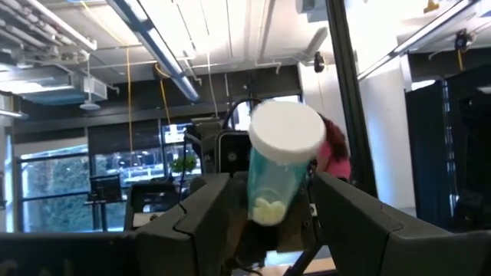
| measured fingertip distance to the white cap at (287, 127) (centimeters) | 4 |
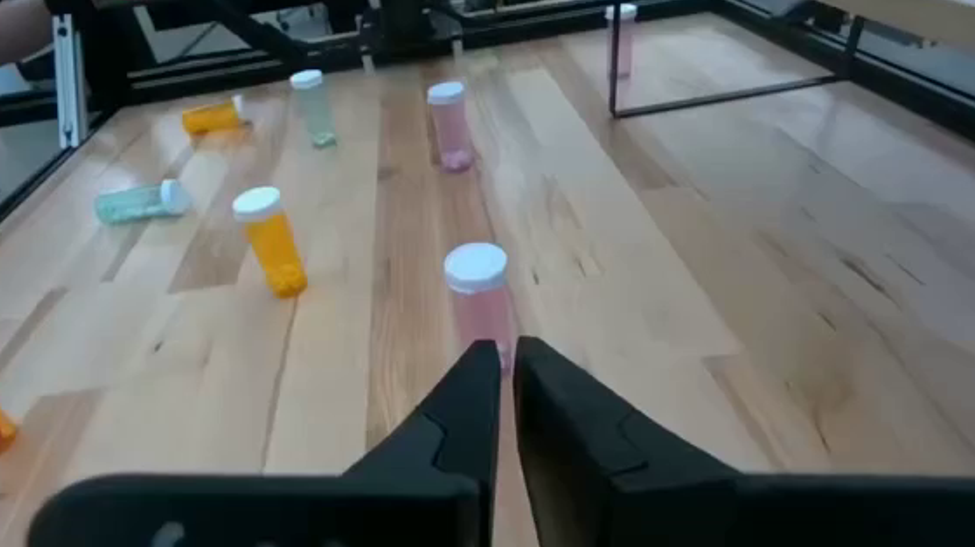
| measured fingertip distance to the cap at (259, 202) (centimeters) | 23 |
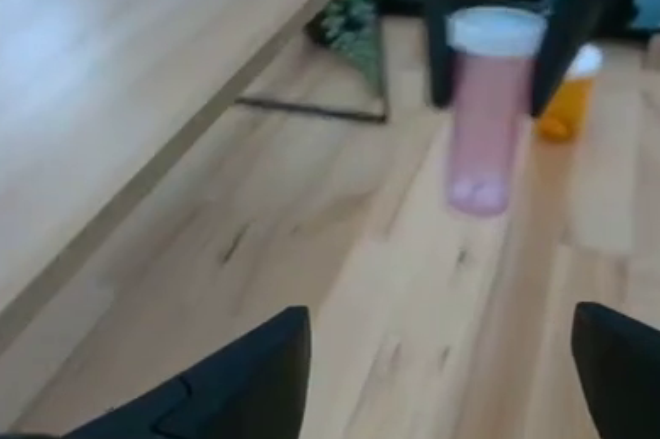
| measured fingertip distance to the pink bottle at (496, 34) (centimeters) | 9 |
